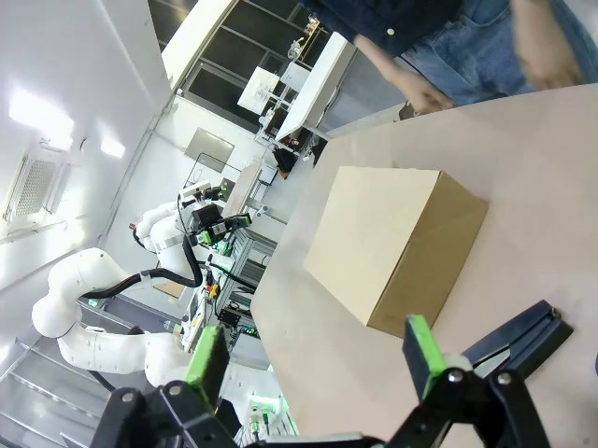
viewer distance to pixel <140, 54> ... 3.18 meters
viewer distance to pixel <579, 300> ... 0.21 meters
viewer distance to pixel <560, 294> ... 0.23 meters
viewer distance to pixel <197, 143> ... 5.64 meters
viewer distance to pixel <50, 170> ... 2.46 meters
viewer distance to pixel <206, 169> ... 5.73 meters
pixel <188, 319> depth (from camera) ... 2.55 meters
